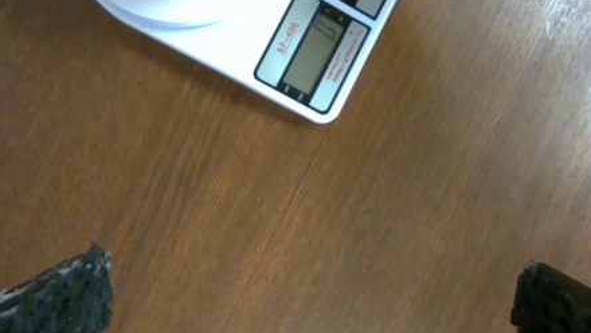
### my fingertips and the scale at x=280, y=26: how far apart? Roughly is fine.
22 cm.

